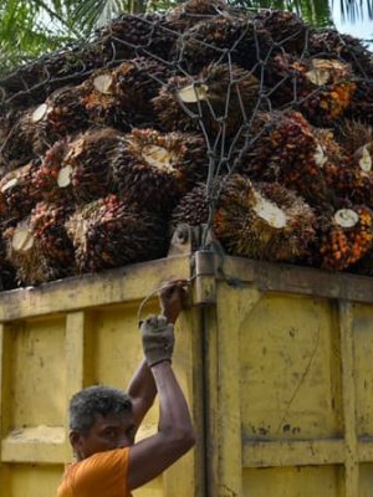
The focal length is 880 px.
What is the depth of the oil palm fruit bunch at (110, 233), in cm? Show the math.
Edge pixels: (73, 246), (166, 224)
Actual span: about 33.8 cm
Span in pixels = sqrt((166 - 73)^2 + (246 - 224)^2) = 96 px
Depth = focal length * actual span / span in pixels = 880 * 33.8 / 96 = 309.8 cm
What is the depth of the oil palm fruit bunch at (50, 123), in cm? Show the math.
Edge pixels: (21, 128), (85, 91)
Actual span: about 30.9 cm
Span in pixels = sqrt((85 - 21)^2 + (128 - 91)^2) = 74 px
Depth = focal length * actual span / span in pixels = 880 * 30.9 / 74 = 367.5 cm
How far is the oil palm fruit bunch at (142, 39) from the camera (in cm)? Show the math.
Edge pixels: (97, 35), (177, 37)
Actual span: about 33.9 cm
Span in pixels = sqrt((177 - 97)^2 + (37 - 35)^2) = 80 px
Depth = focal length * actual span / span in pixels = 880 * 33.9 / 80 = 372.9 cm
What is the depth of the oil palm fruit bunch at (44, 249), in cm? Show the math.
Edge pixels: (40, 202), (40, 284)
Actual span: about 31.6 cm
Span in pixels = 284 - 202 = 82 px
Depth = focal length * actual span / span in pixels = 880 * 31.6 / 82 = 339.1 cm
